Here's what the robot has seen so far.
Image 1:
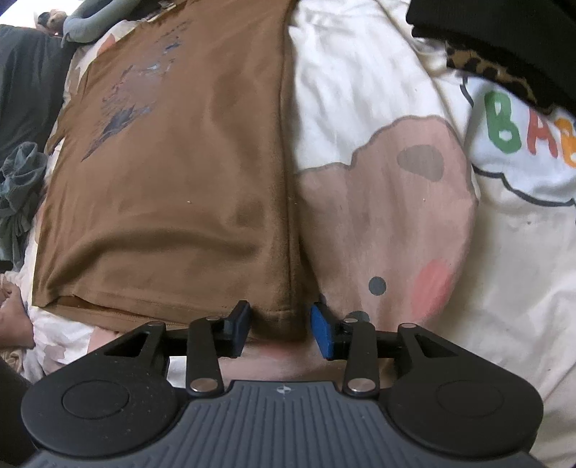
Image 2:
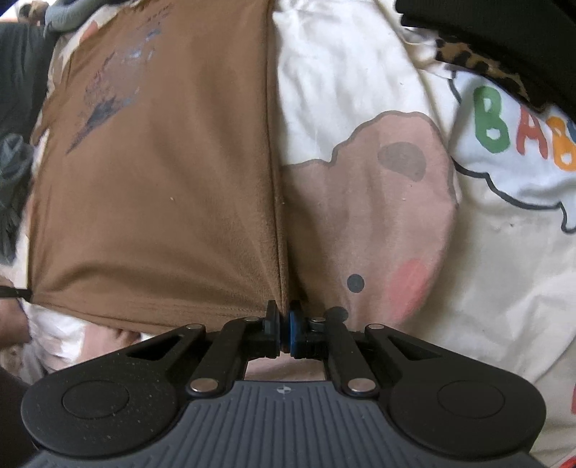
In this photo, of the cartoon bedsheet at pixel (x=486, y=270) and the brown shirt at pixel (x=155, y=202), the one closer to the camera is the cartoon bedsheet.
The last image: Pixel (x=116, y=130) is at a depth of 9 inches.
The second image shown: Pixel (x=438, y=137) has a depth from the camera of 5 inches.
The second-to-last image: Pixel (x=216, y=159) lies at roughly 8 inches from the camera.
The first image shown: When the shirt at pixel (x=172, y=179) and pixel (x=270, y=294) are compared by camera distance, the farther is the shirt at pixel (x=172, y=179).
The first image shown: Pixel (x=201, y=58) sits 10 inches from the camera.
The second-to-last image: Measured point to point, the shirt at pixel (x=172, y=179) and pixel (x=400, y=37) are 9 inches apart.
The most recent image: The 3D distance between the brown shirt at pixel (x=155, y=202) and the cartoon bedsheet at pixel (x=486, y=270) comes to 9 inches.
